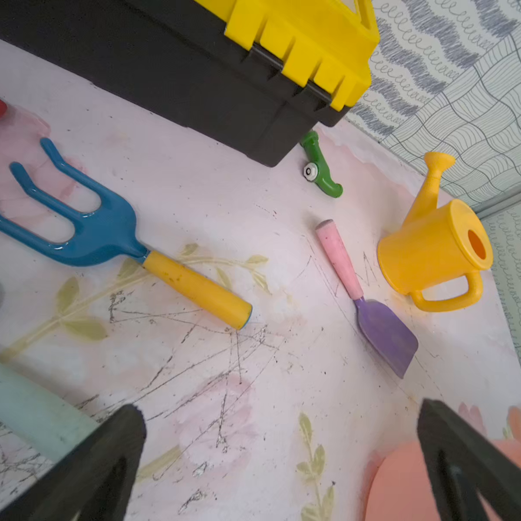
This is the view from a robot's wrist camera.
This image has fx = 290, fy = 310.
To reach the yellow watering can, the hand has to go right.
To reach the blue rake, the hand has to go left.
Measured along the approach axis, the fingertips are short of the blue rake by 0.154 m.
